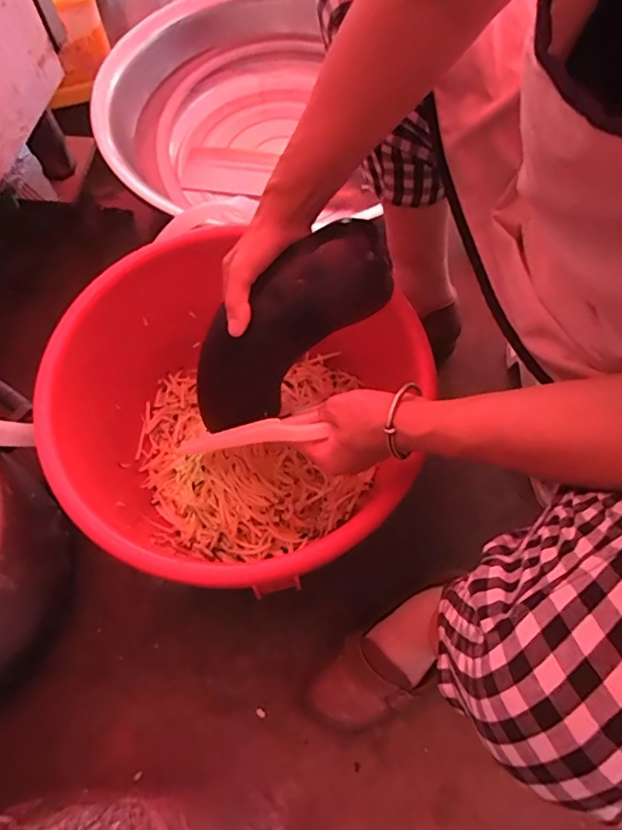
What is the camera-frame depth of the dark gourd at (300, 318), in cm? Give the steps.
Opposite edges: (382, 230), (200, 416)
Actual size parallel to the image plane ≈ 25.3 cm
Apparent size = √((382 - 200)² + (416 - 230)²) = 260 px
Focal length ≈ 560 px
Distance from the camera = focal length · actual size / apparent size = 560 · 25.3 / 260 = 54.5 cm
